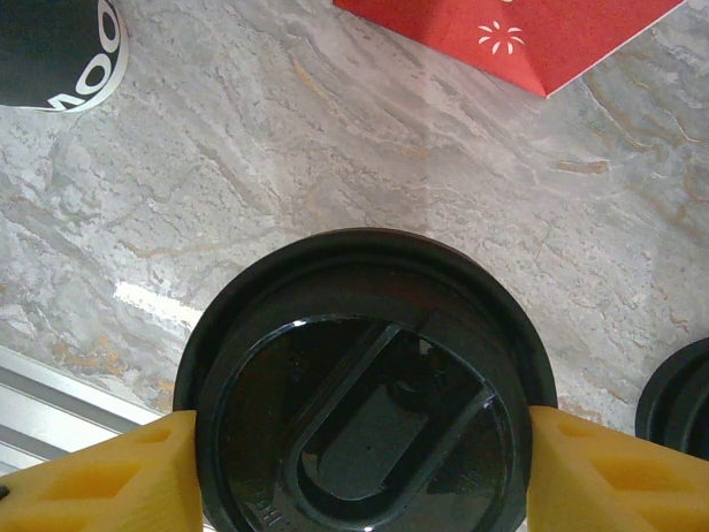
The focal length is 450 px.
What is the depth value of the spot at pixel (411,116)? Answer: about 0.210 m
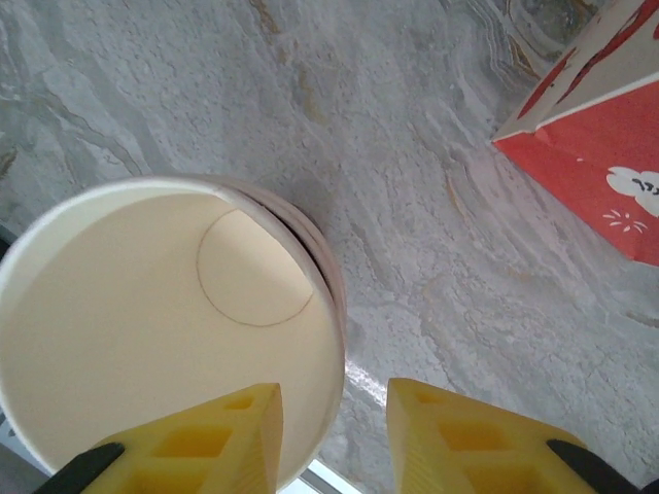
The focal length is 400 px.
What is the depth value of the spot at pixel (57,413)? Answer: about 0.112 m
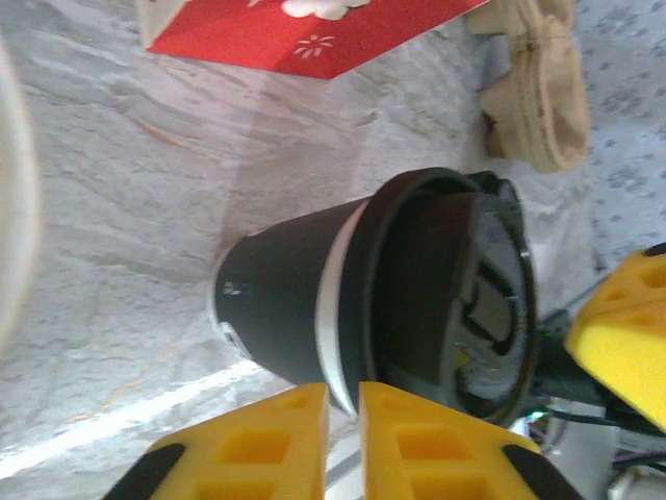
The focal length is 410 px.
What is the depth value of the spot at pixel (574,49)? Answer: about 0.354 m
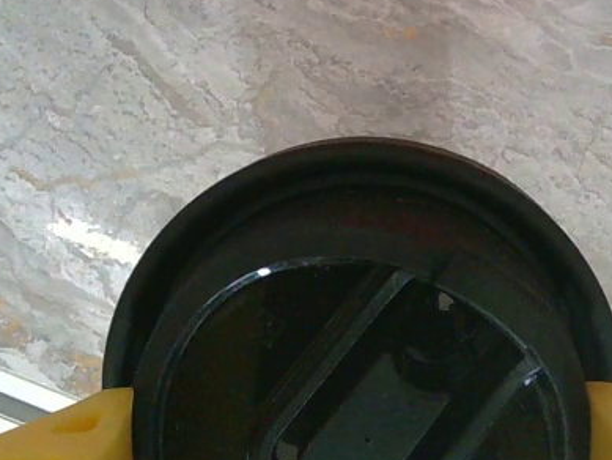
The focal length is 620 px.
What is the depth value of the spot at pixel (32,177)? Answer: about 0.231 m
